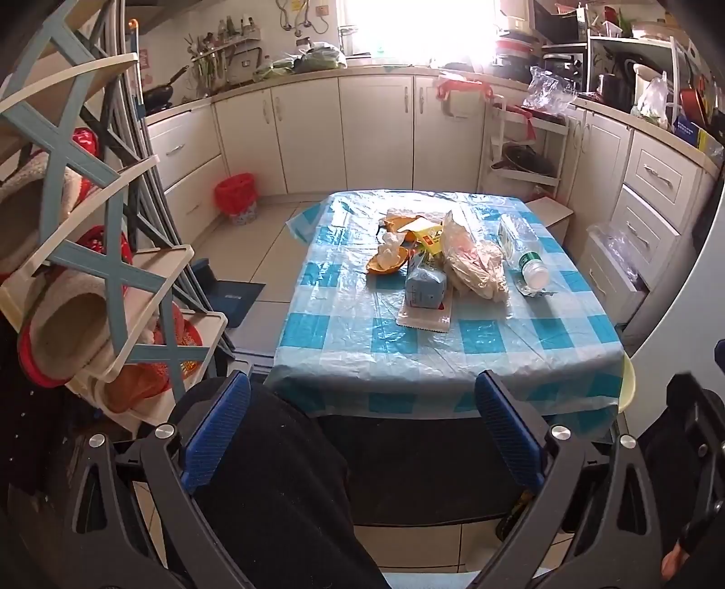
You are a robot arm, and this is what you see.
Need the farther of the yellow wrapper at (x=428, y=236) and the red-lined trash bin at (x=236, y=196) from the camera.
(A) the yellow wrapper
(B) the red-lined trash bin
(B) the red-lined trash bin
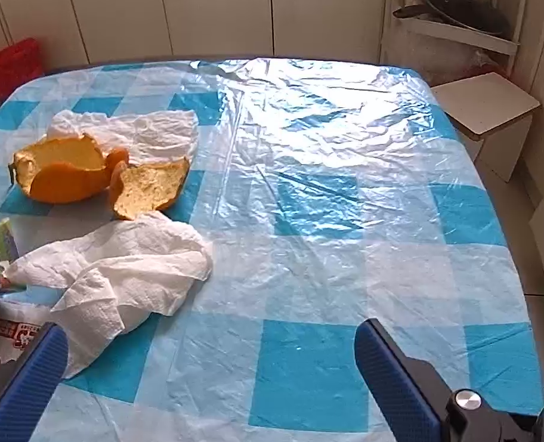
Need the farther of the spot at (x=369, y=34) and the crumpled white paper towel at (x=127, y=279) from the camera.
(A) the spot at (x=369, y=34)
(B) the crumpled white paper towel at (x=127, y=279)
(A) the spot at (x=369, y=34)
